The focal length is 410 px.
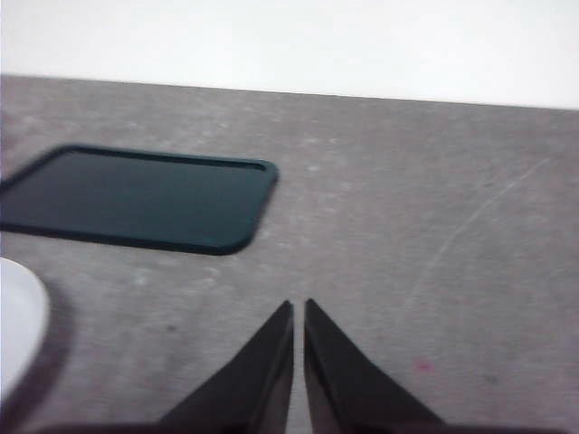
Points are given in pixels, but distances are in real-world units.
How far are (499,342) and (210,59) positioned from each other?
60.2 centimetres

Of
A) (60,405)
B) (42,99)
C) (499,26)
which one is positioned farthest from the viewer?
(42,99)

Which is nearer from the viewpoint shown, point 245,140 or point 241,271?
point 241,271

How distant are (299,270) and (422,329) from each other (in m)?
0.10

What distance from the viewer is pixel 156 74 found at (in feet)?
2.31

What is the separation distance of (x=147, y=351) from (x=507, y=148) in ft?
1.54

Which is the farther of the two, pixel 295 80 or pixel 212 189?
pixel 295 80

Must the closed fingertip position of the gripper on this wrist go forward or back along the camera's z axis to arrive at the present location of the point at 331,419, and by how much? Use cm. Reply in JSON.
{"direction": "back", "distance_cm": 4.2}

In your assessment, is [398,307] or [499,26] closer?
[398,307]

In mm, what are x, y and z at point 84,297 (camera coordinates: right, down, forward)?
(-148, 58, 286)

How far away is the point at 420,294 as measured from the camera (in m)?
0.29

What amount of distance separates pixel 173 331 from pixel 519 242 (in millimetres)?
284

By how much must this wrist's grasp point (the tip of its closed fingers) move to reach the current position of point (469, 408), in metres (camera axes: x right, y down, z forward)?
(0.092, 0.074, 0.097)

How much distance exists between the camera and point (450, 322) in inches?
10.67

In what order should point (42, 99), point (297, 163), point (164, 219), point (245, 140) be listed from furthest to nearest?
point (42, 99), point (245, 140), point (297, 163), point (164, 219)

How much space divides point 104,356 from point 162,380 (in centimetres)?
4.2

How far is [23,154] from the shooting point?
0.48 metres

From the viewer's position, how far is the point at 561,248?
1.113 feet

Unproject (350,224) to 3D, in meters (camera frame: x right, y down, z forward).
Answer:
(0.048, 0.008, 0.365)

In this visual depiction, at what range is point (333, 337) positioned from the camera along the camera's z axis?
0.10m

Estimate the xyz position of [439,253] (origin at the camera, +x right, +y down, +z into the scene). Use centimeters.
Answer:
(11.6, 3.1, 33.2)

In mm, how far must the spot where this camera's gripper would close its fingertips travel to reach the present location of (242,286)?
181

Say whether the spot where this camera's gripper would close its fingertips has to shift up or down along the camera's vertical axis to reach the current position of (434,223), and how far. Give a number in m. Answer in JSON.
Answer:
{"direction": "up", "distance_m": 0.022}

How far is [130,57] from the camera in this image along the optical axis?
27.36 inches

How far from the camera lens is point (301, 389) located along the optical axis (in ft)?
0.75

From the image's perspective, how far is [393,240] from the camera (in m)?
0.35

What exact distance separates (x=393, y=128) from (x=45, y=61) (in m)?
0.61
